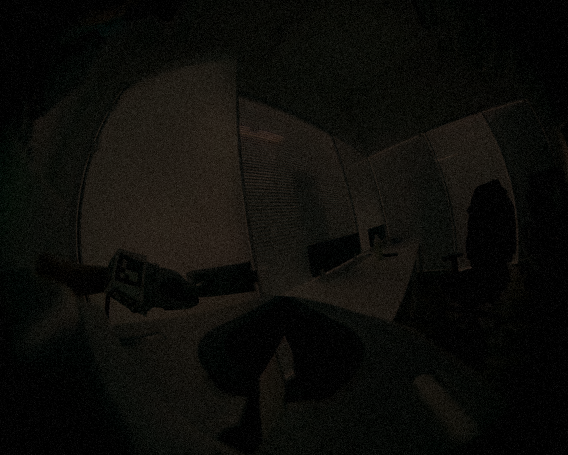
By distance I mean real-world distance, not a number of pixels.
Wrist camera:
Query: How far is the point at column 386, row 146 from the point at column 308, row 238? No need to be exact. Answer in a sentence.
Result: The straight-line distance between the point at column 386, row 146 and the point at column 308, row 238 is 225 cm.
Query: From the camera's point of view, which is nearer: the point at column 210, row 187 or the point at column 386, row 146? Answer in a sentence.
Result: Between the point at column 210, row 187 and the point at column 386, row 146, the one closer to the camera is the point at column 210, row 187.
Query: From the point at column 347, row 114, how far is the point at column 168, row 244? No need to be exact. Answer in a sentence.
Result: The actual distance between the point at column 347, row 114 and the point at column 168, row 244 is close to 337 cm.
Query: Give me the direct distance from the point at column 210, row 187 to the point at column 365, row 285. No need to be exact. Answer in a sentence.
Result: The distance of the point at column 210, row 187 from the point at column 365, row 285 is about 98 cm.
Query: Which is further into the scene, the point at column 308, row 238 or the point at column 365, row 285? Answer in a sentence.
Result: Of the point at column 308, row 238 and the point at column 365, row 285, the one sitting further away is the point at column 308, row 238.
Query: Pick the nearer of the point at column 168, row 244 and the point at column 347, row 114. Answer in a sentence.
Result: Comparing the point at column 168, row 244 with the point at column 347, row 114, the nearer to the camera is the point at column 168, row 244.
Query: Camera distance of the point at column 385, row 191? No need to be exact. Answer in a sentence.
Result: The image puts the point at column 385, row 191 at a depth of 200 cm.
